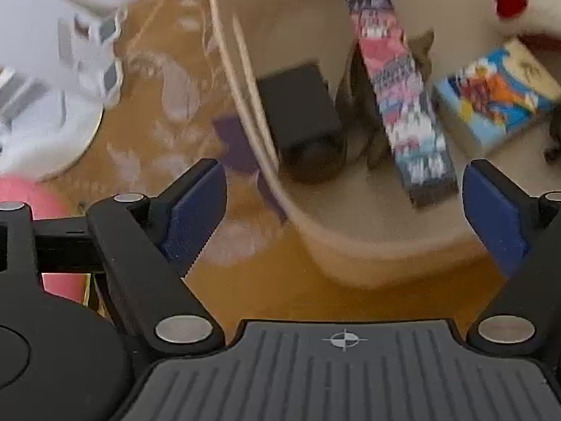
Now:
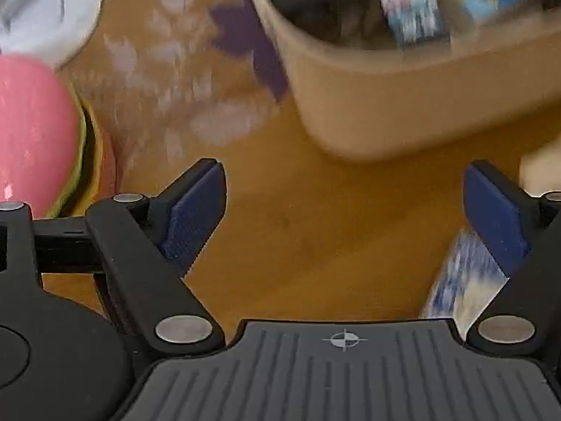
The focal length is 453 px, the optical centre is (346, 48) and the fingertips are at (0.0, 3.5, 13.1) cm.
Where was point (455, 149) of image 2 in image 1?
[458, 275]
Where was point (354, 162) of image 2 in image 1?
[357, 286]
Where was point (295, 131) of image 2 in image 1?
[299, 254]
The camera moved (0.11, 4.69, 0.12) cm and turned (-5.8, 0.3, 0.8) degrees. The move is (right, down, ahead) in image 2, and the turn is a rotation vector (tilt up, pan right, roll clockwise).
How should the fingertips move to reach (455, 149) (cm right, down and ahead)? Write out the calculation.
In image 1: (458, 275)
Lens distortion: too large to triangulate
Depth ≈ 23.6 cm
Right of the camera ≈ 5.9 cm
Down from the camera ≈ 5.5 cm
From the fingertips = (right, down, depth) - fingertips = (5.9, 5.5, 23.6) - (0.0, 3.5, 13.1) = (5.9, 2.0, 10.5) cm
If I closed now, would that point be between the fingertips? no
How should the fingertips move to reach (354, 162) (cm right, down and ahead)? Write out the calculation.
In image 1: (357, 286)
Lens distortion: too large to triangulate
Depth ≈ 23.3 cm
Right of the camera = (x - centre x) · depth / focal length = (354 - 346) · 23.3 / 453 = 0.4 cm
Down from the camera = (y - centre y) · depth / focal length = (162 - 48) · 23.3 / 453 = 5.9 cm
From the fingertips = (right, down, depth) - fingertips = (0.4, 5.9, 23.3) - (0.0, 3.5, 13.1) = (0.4, 2.4, 10.2) cm
If I closed now, would that point be between the fingertips? no
